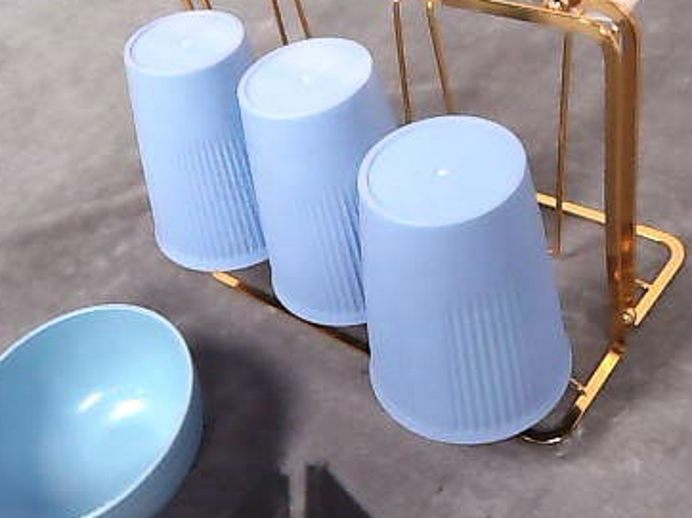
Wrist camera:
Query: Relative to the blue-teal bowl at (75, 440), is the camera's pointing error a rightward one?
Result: yes
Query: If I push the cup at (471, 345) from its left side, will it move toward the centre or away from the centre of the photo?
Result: away from the centre
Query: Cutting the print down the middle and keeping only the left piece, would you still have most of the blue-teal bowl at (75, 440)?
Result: yes
